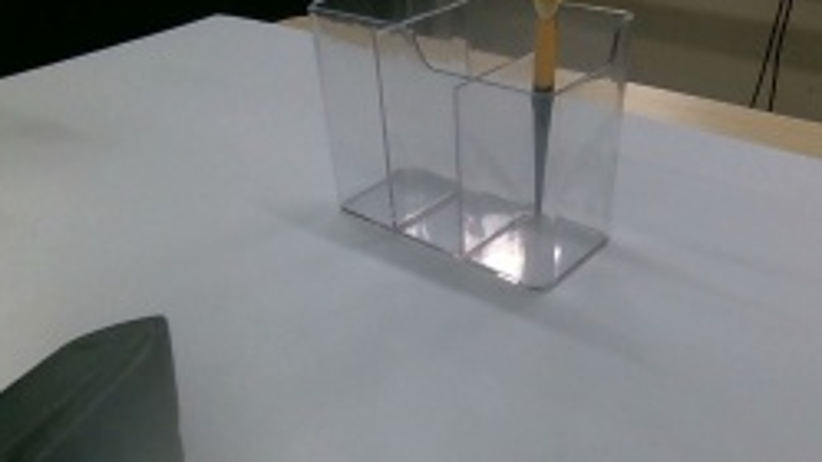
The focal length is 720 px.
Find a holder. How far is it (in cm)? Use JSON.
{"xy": [477, 156], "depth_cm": 28.0}
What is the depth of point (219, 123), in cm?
46.5
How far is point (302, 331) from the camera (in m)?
0.28
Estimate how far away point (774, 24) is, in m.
1.39
